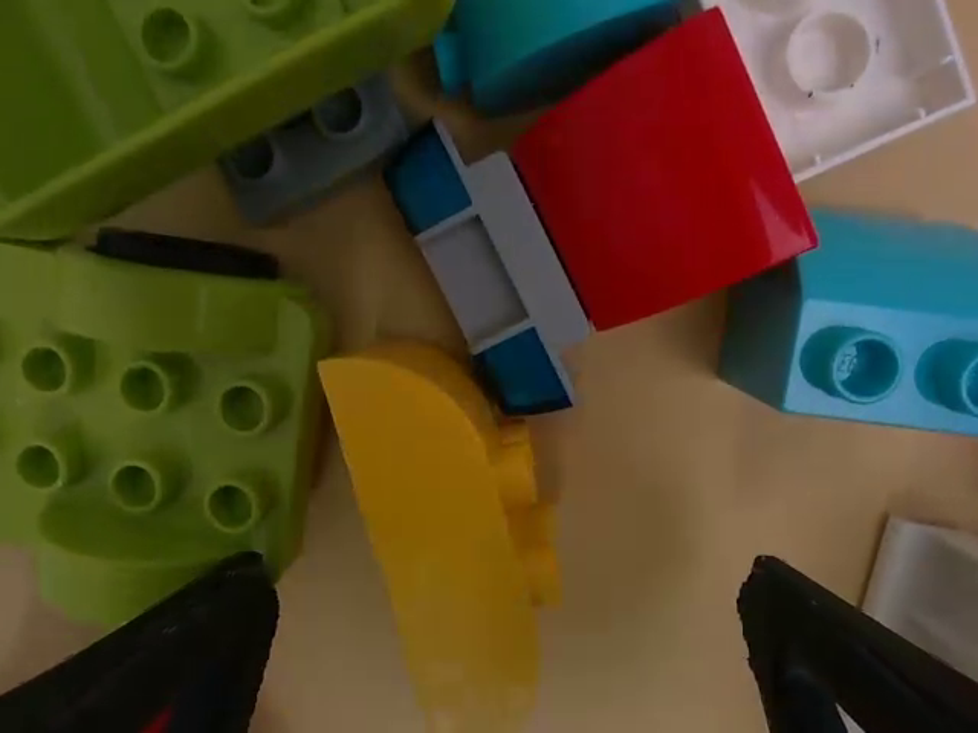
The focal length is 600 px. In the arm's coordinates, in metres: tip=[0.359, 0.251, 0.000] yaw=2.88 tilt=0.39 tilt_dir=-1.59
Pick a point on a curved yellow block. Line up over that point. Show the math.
Curved yellow block: at (436, 526)
Going straight down, the gripper lands at: (505, 588)
Error right in the picture ≈ -0.008 m
Error up in the picture ≈ 0.014 m
Picture right, in the arm's axes = (cos(yaw), sin(yaw)) = (cos(2.88), sin(2.88)) = (-0.966, 0.259)
Picture up, in the arm's axes = (-sin(yaw), cos(yaw)) = (-0.259, -0.966)
Move = error right × picture right + error up × picture up = -0.008 × (-0.966, 0.259) + 0.014 × (-0.259, -0.966) = (0.004, -0.016) m
Goal = tip + move = (0.359, 0.251) + (0.004, -0.016) = (0.363, 0.235) m
Length of the move = √(0.004² + (-0.016)²) = 0.016 m
Lined up before the move (within 0.02 m)? 0.016 < 0.02, so yes
